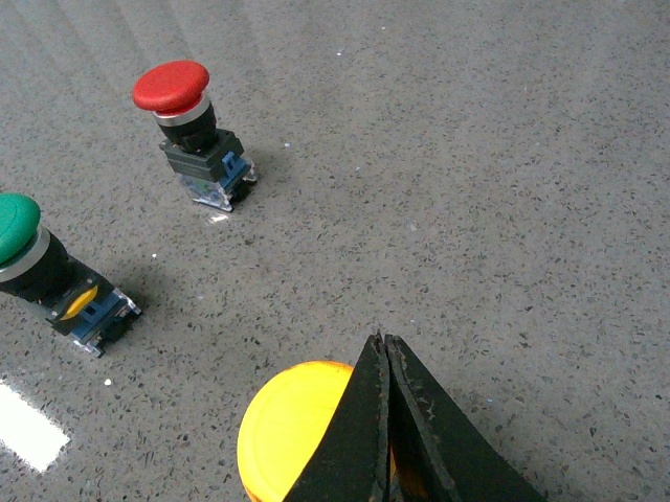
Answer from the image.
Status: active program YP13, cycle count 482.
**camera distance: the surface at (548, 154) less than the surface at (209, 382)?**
nope

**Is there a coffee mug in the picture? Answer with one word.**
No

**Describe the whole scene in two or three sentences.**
A grey, speckled surface fills most of the view, with two small dark devices on the left, one topped with a red cap and the other with a green one. Near the bottom is a round yellow top, partly covered by a dark, pointed gripper tip. A bright white strip shows at the lower left edge.

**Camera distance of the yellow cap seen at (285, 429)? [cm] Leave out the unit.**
9.0

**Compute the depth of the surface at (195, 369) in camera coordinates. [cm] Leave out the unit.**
18.1

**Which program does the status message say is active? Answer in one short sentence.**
The active program is YP13.

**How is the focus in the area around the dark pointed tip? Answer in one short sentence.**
The area around the dark tip is fairly sharp, with the surface's speckles clearly visible.

